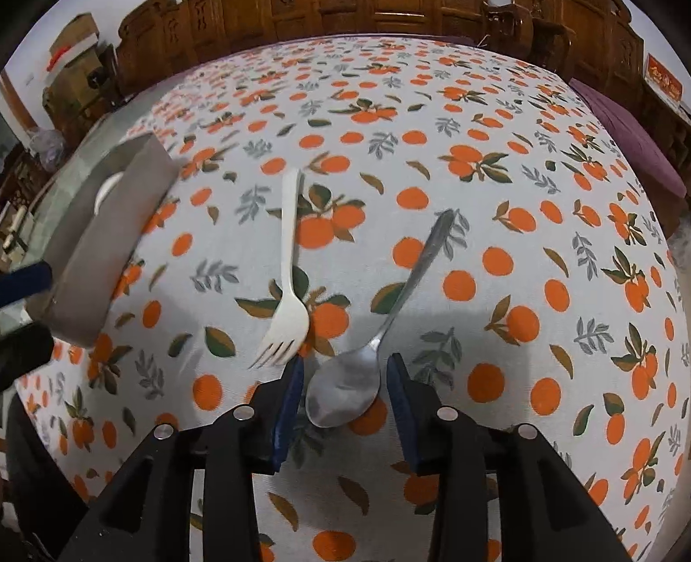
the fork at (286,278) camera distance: 152 mm
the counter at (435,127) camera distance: 208 mm
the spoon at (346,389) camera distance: 121 mm
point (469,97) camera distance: 236 mm
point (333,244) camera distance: 161 mm
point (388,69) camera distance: 285 mm
